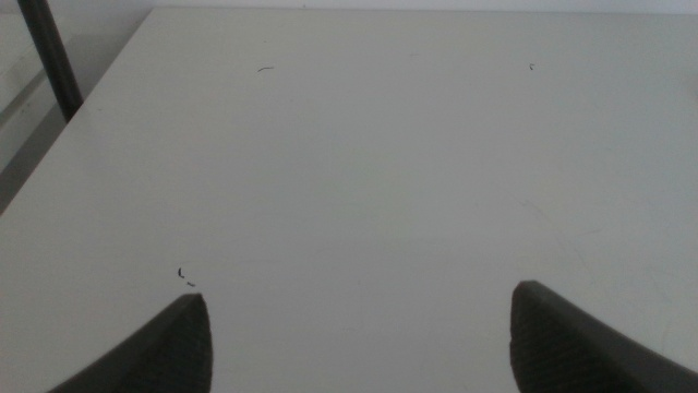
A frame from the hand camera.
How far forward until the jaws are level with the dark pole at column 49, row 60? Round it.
roughly 29 centimeters
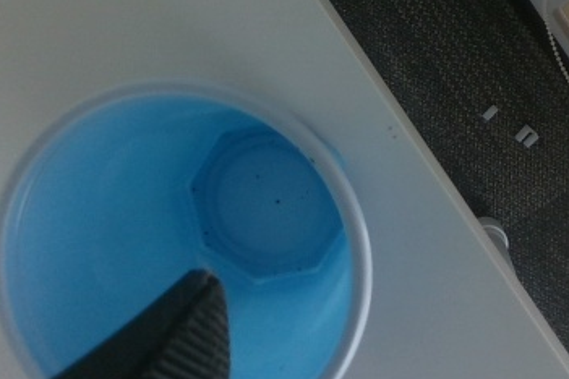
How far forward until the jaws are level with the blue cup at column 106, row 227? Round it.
roughly 6 centimeters
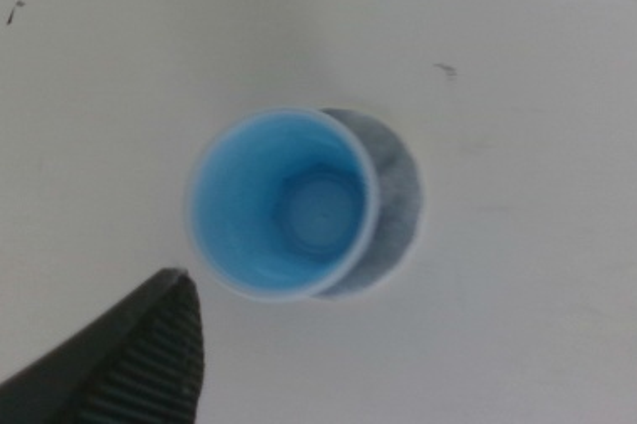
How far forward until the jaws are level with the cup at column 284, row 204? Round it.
roughly 22 centimeters
